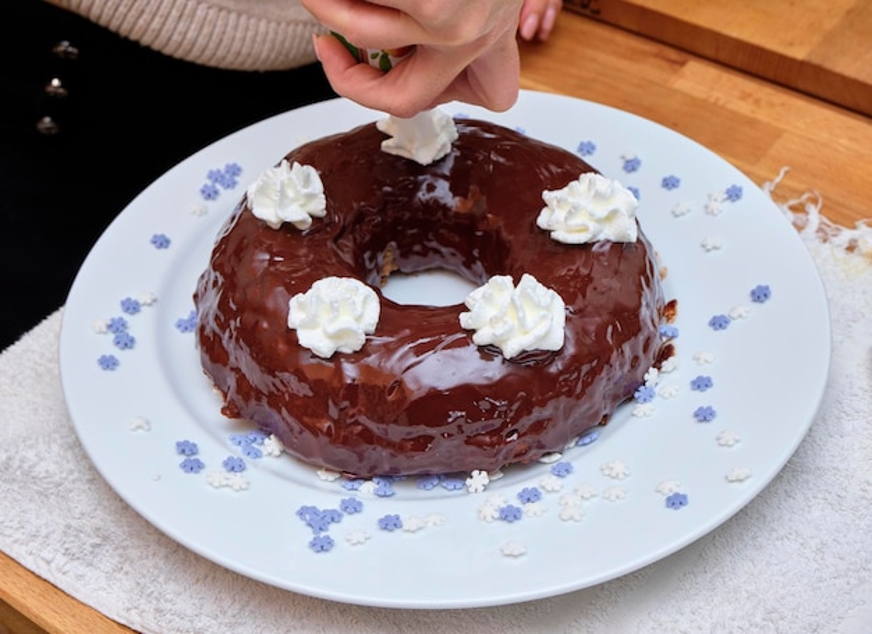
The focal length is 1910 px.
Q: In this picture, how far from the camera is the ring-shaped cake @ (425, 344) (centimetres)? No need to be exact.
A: around 77 centimetres
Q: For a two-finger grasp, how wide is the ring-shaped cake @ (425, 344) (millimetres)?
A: around 195 millimetres
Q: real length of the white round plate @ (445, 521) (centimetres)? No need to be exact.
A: around 32 centimetres
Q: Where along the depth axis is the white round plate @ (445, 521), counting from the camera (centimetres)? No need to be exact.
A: around 76 centimetres
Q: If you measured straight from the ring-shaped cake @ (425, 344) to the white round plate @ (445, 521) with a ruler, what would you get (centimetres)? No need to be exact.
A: around 7 centimetres
